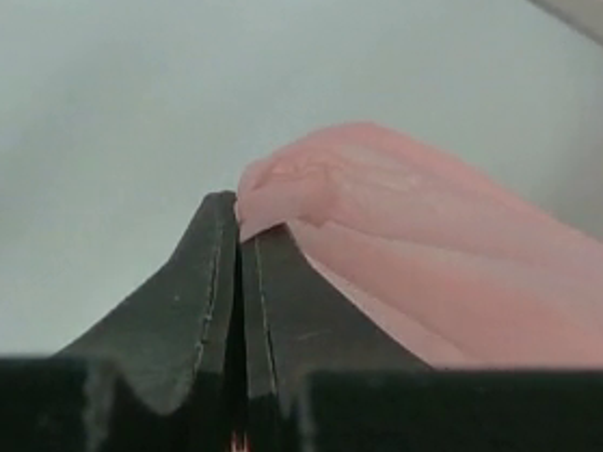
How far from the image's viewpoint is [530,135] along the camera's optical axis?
490 millimetres

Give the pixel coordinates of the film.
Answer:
(563, 282)

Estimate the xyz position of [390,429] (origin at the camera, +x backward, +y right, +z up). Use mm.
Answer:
(-35, 3, -8)

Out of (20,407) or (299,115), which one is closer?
(20,407)

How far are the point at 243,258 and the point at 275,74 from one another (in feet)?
1.359

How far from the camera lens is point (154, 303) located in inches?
3.81

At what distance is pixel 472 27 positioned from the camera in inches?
20.32

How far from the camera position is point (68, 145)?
0.511m

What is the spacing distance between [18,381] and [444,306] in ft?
1.059

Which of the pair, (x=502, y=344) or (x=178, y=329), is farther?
(x=502, y=344)

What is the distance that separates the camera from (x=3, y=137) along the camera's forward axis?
51.7cm

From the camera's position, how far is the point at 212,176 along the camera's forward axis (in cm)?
49.7

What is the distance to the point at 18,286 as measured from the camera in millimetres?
484

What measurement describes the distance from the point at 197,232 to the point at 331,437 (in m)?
0.093

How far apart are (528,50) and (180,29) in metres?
0.217

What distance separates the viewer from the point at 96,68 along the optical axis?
528 millimetres

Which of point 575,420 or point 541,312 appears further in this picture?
point 541,312

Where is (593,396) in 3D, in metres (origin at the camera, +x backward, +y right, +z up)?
(-0.036, 0.012, -0.007)
